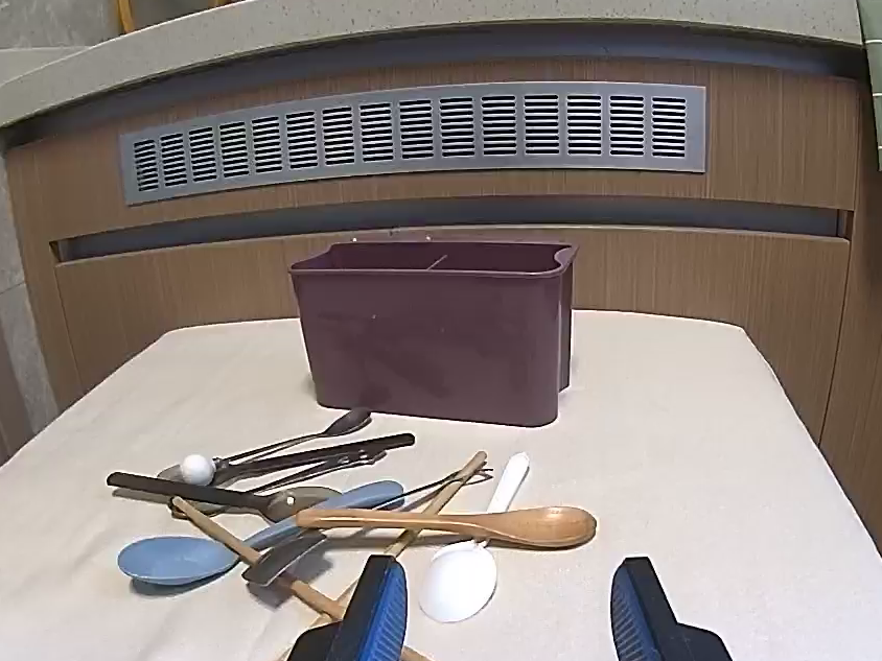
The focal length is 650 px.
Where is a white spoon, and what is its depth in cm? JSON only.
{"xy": [459, 583], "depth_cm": 28.8}
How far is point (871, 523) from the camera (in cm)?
67.7
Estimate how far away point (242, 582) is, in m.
0.293
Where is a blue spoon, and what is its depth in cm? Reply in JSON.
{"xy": [175, 559], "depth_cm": 29.1}
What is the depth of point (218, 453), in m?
0.406
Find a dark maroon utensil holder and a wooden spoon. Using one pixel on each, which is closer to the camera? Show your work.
Dark maroon utensil holder: at (413, 328), depth ≈ 41.0 cm
Wooden spoon: at (552, 526), depth ≈ 31.5 cm
Compare the depths: 31.5 < 41.0
Closer to the camera: wooden spoon
